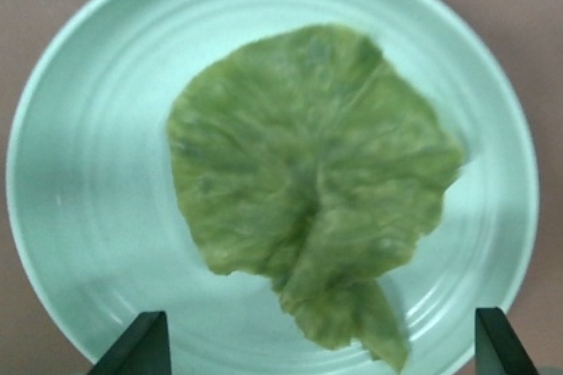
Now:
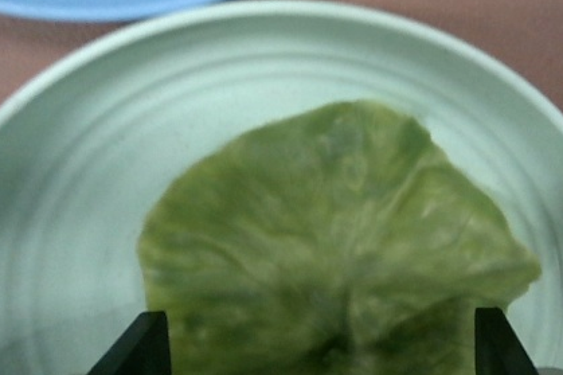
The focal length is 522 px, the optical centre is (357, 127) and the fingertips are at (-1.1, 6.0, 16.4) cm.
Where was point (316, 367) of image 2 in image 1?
[293, 224]
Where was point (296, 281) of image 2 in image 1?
[280, 157]
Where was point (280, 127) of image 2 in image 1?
[270, 41]
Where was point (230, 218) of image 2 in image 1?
[233, 109]
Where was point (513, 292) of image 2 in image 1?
[444, 173]
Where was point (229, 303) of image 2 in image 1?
[231, 171]
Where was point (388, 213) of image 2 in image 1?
[349, 108]
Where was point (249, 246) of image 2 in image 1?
[246, 131]
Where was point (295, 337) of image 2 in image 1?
[277, 197]
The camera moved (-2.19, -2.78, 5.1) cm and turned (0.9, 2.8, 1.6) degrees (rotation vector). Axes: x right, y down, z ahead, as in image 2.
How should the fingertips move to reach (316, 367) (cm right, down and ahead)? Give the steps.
Match in image 1: (293, 224)
Lens distortion: small
Corrected for the turn = (293, 224) rotated by (-0.9, -2.8, -1.6) degrees = (270, 235)
Shift in y = 235 - 367 = -132 px
Pixels from centre = 235 - 127 = 108 px
Depth = (focal length * move down - pixels from centre * move ahead) / shift = (522 * (-2.78) - 108 * 5.1) / (-132) = (-1451.16 - 550.8) / (-132) = -2001.96 / (-132) = 15.2 cm
Right of the camera = (x - centre x) * depth / focal length = (316 - 357) * 15.2 / 522 = -1.2 cm
Down from the camera = (y - centre y) * depth / focal length = (367 - 127) * 15.2 / 522 = 7.0 cm
Offset = (right, down, depth) - fingertips = (-1.2, 7.0, 15.2) - (-1.1, 6.0, 16.4) = (-0.1, 1.0, -1.2) cm
Is that point where the fingertips would close? yes
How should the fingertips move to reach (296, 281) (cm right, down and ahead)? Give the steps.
Match in image 1: (280, 157)
Lens distortion: small
Corrected for the turn = (280, 157) rotated by (-0.9, -2.8, -1.6) degrees = (255, 168)
Shift in y = 168 - 281 = -113 px
Pixels from centre = 168 - 127 = 41 px
Depth = (focal length * move down - pixels from centre * move ahead) / shift = (522 * (-2.78) - 41 * 5.1) / (-113) = (-1451.16 - 209.1) / (-113) = -1660.26 / (-113) = 14.7 cm
Right of the camera = (x - centre x) * depth / focal length = (296 - 357) * 14.7 / 522 = -1.7 cm
Down from the camera = (y - centre y) * depth / focal length = (281 - 127) * 14.7 / 522 = 4.3 cm
Offset = (right, down, depth) - fingertips = (-1.7, 4.3, 14.7) - (-1.1, 6.0, 16.4) = (-0.6, -1.7, -1.7) cm
Is that point where the fingertips would close? maybe
